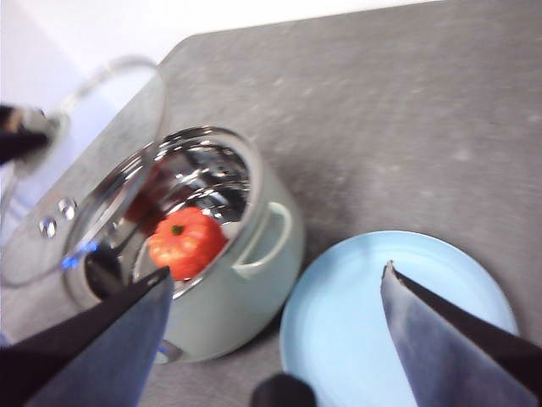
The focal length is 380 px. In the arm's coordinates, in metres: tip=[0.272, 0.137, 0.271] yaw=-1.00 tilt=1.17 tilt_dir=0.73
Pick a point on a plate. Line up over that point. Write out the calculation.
Plate: at (339, 331)
Going straight down, the gripper lands: below the image
Offset right in the image ≈ 0.024 m
Offset up in the image ≈ -0.035 m (as if seen from straight overhead; perspective puts the point's pixel above the landing spot)
Image right, in the arm's axes = (cos(yaw), sin(yaw)) = (cos(-1.00), sin(-1.00)) = (0.540, -0.841)
Image up, in the arm's axes = (-sin(yaw), cos(yaw)) = (0.841, 0.540)
Move = offset right × image right + offset up × image up = 0.024 × (0.540, -0.841) + (-0.035) × (0.841, 0.540) = (-0.016, -0.039) m
New position = tip + move = (0.272, 0.137) + (-0.016, -0.039) = (0.256, 0.098) m
Length of the move = √((-0.016)² + (-0.039)²) = 0.042 m
Lined up before the move (within 0.02 m)? 0.042 ≥ 0.02, so no
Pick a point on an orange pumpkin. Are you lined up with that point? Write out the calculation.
Orange pumpkin: at (186, 240)
Going straight down, the gripper lands: below the image
Offset right in the image ≈ -0.152 m
Offset up in the image ≈ 0.168 m
Image right, in the arm's axes = (cos(yaw), sin(yaw)) = (cos(-1.00), sin(-1.00)) = (0.540, -0.841)
Image up, in the arm's axes = (-sin(yaw), cos(yaw)) = (0.841, 0.540)
Move = offset right × image right + offset up × image up = -0.152 × (0.540, -0.841) + 0.168 × (0.841, 0.540) = (0.059, 0.219) m
New position = tip + move = (0.272, 0.137) + (0.059, 0.219) = (0.331, 0.356) m
Length of the move = √(0.059² + 0.219²) = 0.227 m
Lined up (within 0.02 m)? 0.227 ≥ 0.02, so no
